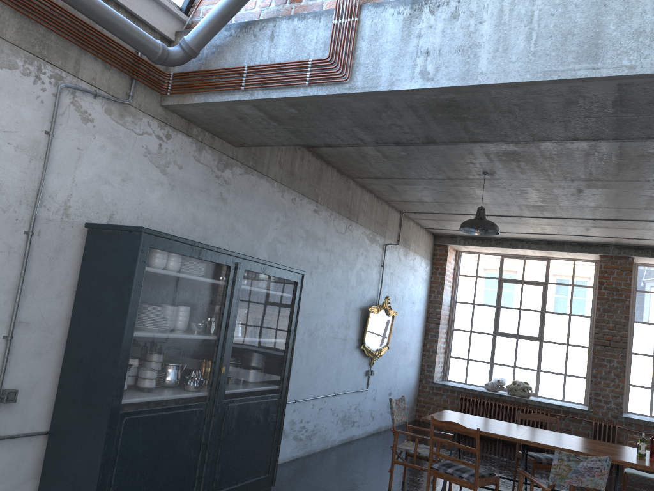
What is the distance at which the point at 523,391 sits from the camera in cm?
1124

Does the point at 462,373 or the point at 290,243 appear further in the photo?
the point at 462,373

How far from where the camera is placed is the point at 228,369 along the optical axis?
4.97 m

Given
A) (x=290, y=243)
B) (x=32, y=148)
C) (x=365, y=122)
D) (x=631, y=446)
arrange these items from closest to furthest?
(x=32, y=148), (x=365, y=122), (x=290, y=243), (x=631, y=446)

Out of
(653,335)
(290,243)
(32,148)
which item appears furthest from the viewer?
(653,335)

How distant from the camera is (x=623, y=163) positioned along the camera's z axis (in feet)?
19.9

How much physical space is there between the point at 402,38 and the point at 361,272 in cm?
527

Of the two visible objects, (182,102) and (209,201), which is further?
(209,201)

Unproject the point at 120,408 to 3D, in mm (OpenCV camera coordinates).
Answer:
(-1409, 1112, 3861)

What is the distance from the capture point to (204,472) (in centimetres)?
471

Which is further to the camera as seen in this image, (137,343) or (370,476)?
(370,476)

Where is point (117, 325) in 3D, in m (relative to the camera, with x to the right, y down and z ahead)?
(-1.43, 0.54, 3.87)

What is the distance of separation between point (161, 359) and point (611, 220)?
7.28 meters

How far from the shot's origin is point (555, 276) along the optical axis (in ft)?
38.5

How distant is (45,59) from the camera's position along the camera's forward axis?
3839mm

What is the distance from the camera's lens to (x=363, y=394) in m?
9.17

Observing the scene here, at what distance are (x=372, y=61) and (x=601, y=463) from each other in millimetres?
3874

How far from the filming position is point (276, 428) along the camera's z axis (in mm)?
5716

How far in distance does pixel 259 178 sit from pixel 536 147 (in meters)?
2.96

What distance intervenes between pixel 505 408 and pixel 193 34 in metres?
9.10

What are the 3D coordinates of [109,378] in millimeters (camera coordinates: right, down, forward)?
(-1466, 898, 3819)

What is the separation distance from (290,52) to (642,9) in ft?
7.65

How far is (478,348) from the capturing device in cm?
1217
